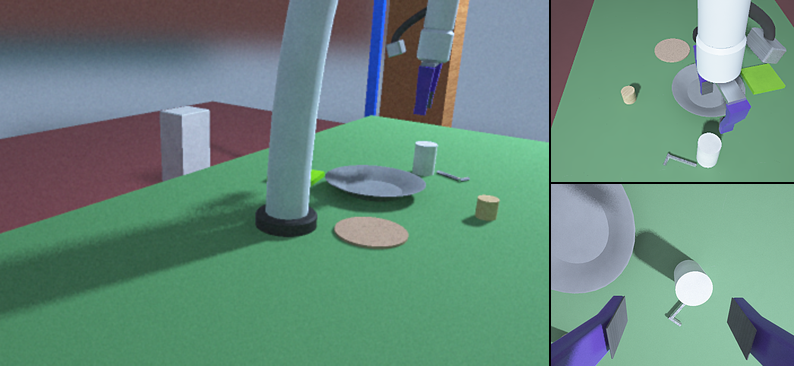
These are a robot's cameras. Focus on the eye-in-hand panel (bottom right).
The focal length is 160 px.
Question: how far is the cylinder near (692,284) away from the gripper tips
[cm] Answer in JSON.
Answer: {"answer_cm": 7.0}

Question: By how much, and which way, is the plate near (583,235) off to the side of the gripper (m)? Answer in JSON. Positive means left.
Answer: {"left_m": 0.118}

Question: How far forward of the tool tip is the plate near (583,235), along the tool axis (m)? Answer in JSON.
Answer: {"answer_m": 0.123}

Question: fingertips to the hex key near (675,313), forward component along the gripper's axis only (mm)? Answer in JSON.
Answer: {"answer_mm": 114}

